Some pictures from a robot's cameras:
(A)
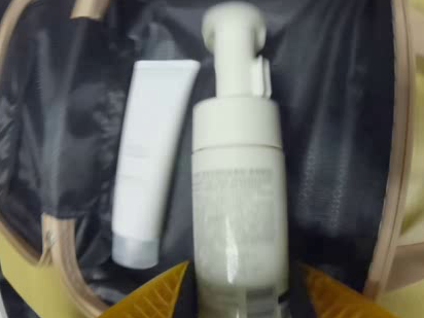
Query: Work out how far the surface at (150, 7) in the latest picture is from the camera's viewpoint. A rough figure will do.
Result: 9 inches
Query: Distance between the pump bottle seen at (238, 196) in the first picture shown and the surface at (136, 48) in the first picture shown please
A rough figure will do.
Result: 7 inches
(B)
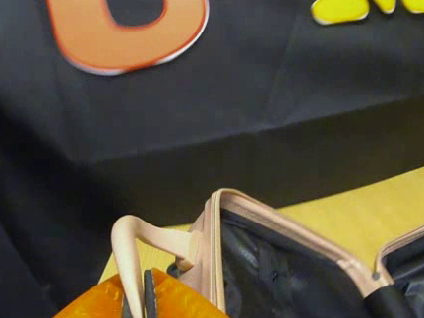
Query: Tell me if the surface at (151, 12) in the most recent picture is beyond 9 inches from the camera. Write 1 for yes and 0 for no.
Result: 1
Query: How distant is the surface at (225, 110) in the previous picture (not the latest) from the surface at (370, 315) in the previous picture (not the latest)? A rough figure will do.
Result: 4 inches
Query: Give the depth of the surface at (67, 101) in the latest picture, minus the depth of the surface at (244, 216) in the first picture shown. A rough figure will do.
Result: 14 inches
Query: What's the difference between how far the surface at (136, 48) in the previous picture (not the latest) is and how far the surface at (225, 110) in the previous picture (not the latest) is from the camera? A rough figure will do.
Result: 4 inches
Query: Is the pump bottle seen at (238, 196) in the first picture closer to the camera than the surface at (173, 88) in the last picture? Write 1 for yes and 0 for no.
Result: 1
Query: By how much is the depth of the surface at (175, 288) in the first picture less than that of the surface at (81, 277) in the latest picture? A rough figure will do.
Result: 18 inches
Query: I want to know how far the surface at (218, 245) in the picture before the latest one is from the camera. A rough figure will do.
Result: 5 inches
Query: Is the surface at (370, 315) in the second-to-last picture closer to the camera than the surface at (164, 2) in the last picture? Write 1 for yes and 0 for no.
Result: 1
